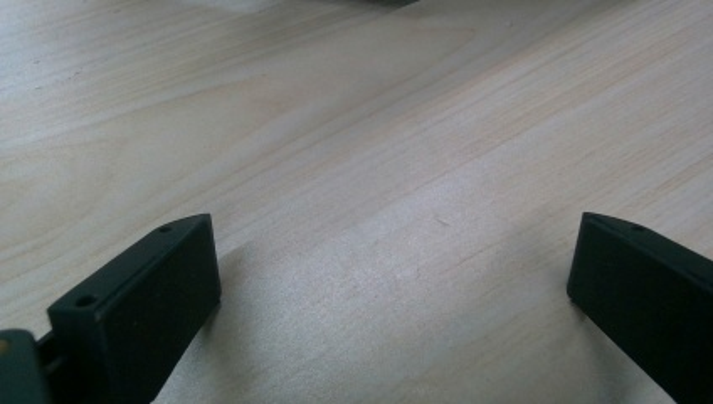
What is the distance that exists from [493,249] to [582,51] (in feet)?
0.365

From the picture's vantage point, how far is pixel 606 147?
0.141 m

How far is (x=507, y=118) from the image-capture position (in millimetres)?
147

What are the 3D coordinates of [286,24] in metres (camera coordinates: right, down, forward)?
(-0.033, -0.084, 0.172)

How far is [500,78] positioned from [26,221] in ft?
0.618

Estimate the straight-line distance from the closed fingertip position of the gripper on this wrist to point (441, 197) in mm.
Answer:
28

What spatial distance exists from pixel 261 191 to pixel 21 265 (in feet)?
0.261

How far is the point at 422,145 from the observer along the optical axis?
14.1 centimetres

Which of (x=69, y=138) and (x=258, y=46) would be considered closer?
(x=69, y=138)

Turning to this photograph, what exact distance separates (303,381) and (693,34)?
226 mm

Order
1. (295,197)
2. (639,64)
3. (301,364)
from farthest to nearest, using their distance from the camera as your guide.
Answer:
(639,64), (295,197), (301,364)

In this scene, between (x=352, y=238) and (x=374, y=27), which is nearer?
(x=352, y=238)

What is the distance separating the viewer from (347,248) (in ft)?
0.398

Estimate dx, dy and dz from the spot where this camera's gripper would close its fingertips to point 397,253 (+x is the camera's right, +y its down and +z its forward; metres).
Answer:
(0.004, 0.009, 0.007)

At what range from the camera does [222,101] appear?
15.0 cm

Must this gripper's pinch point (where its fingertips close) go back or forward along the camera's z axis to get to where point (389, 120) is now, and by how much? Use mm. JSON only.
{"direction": "forward", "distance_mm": 32}

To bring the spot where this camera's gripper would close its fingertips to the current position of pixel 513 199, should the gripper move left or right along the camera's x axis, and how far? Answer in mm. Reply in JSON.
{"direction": "right", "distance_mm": 47}

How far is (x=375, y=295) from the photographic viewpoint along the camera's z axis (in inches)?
4.50

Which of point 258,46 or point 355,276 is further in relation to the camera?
point 258,46

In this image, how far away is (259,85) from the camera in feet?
0.505

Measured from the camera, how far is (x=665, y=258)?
0.066m

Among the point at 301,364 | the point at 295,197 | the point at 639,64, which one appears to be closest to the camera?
the point at 301,364

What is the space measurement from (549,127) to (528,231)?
0.049 metres

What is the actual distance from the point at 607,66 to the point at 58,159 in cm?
23.0

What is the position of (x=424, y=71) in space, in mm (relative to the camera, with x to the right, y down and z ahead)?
(29, -57, 158)

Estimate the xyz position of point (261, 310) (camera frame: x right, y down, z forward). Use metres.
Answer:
(-0.029, 0.033, 0.112)

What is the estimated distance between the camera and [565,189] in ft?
0.434
